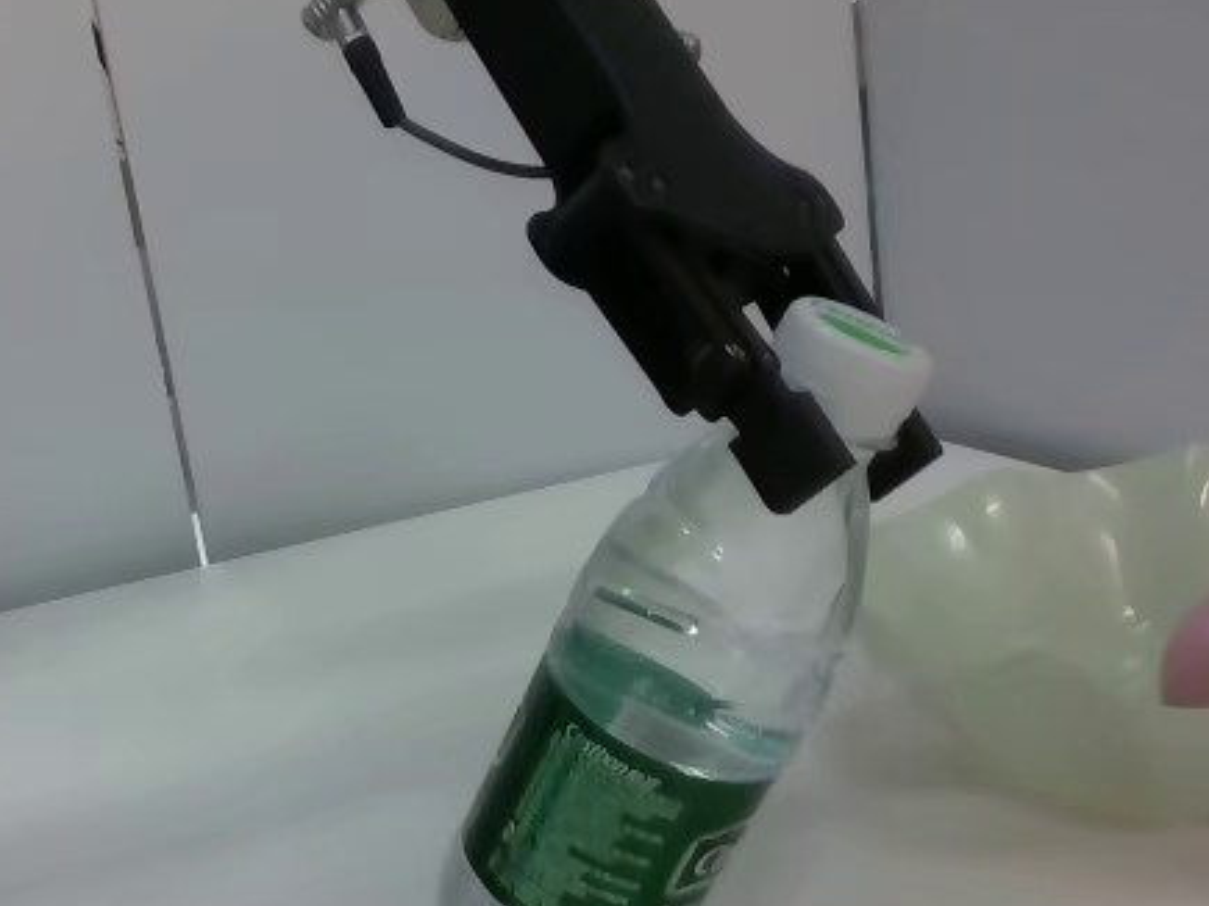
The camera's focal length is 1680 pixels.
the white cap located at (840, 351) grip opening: 3 cm
